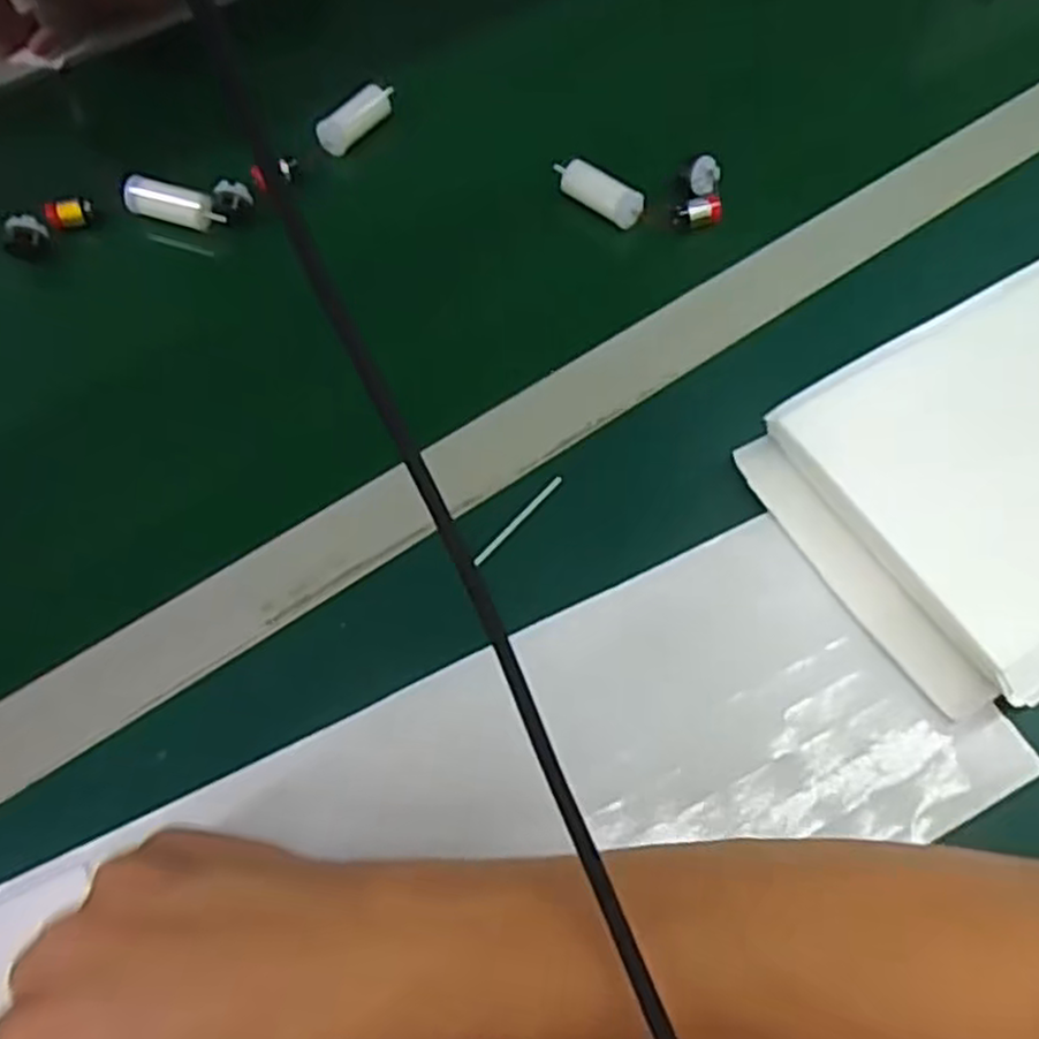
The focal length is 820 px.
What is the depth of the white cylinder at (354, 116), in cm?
51.4
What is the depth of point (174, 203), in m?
0.471
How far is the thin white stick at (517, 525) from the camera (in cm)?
39.1
